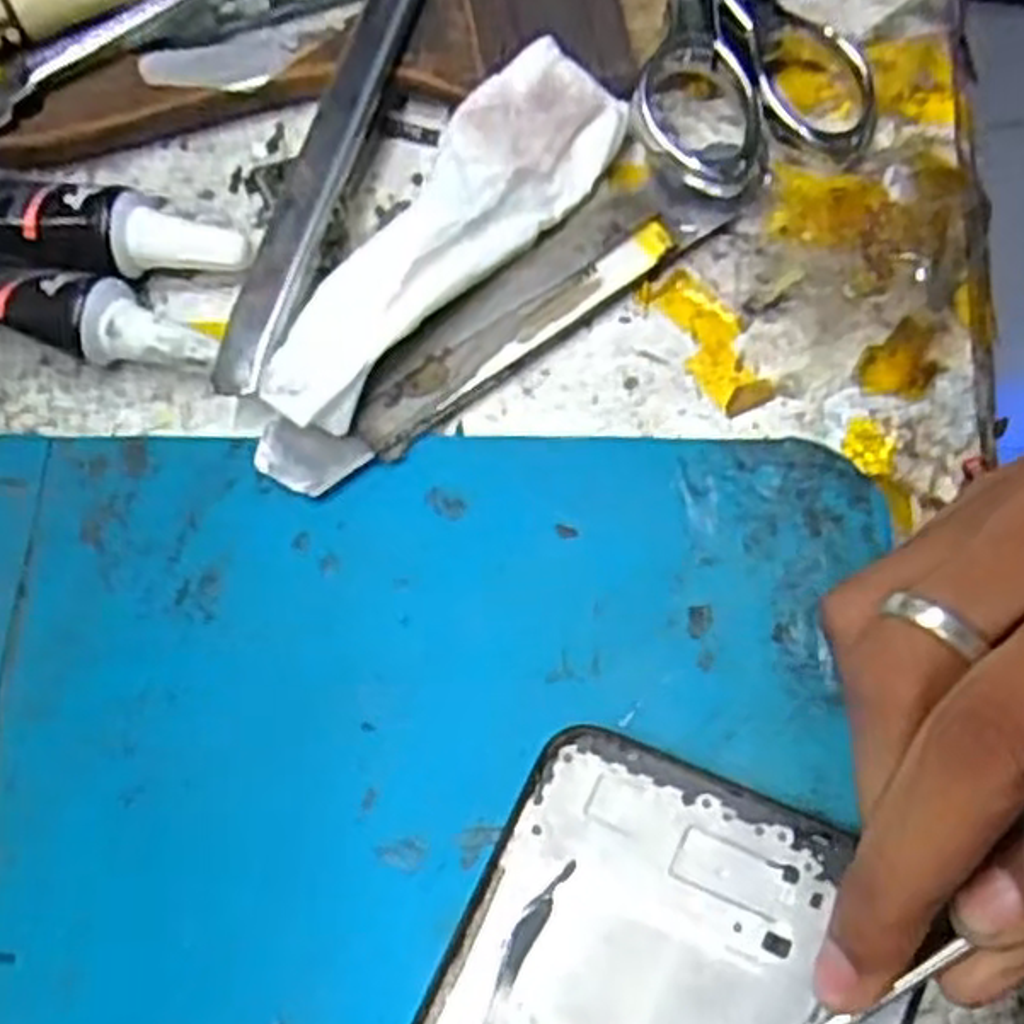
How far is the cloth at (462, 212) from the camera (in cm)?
22.4
